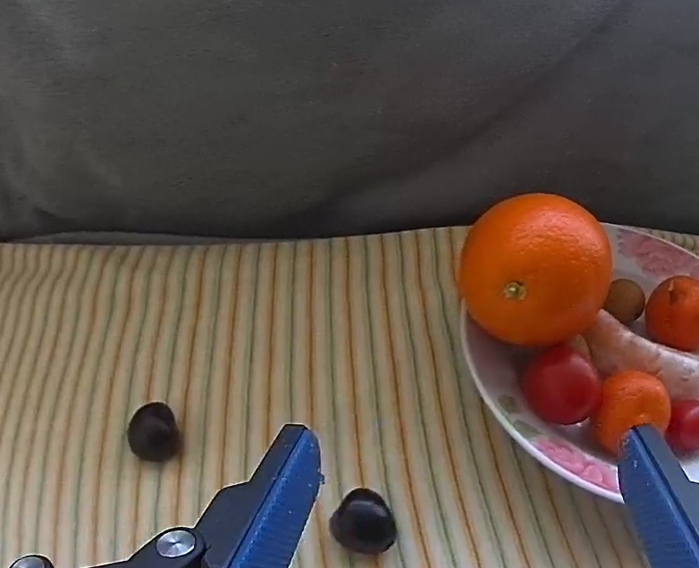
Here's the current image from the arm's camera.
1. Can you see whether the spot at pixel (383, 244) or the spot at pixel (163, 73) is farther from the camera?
The spot at pixel (383, 244).
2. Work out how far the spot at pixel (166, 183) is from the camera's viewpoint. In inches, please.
Around 10.3 in.
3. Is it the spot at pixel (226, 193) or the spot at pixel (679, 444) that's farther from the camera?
The spot at pixel (226, 193).
